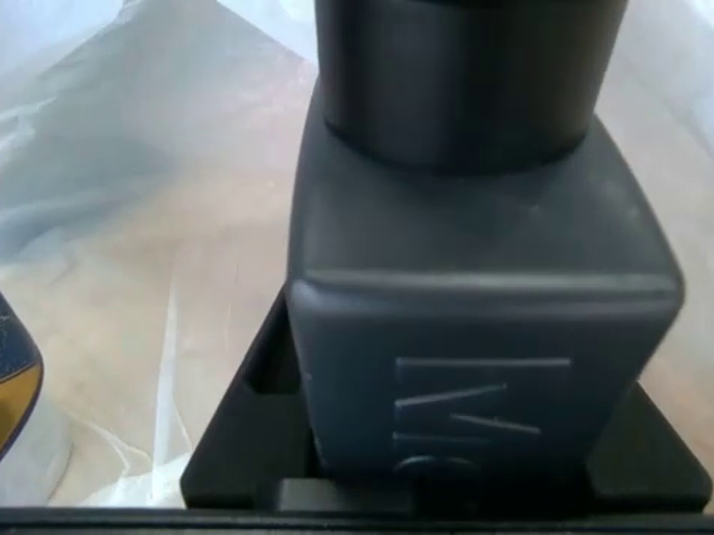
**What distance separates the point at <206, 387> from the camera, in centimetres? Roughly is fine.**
Around 14 cm.

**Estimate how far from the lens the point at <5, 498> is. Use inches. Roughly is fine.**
Around 4 in.

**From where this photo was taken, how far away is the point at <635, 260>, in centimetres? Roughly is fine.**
Around 5 cm.

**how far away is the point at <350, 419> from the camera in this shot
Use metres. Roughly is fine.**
Around 0.06 m.

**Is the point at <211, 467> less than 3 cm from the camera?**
No.

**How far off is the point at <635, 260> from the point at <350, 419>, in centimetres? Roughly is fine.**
Around 4 cm.

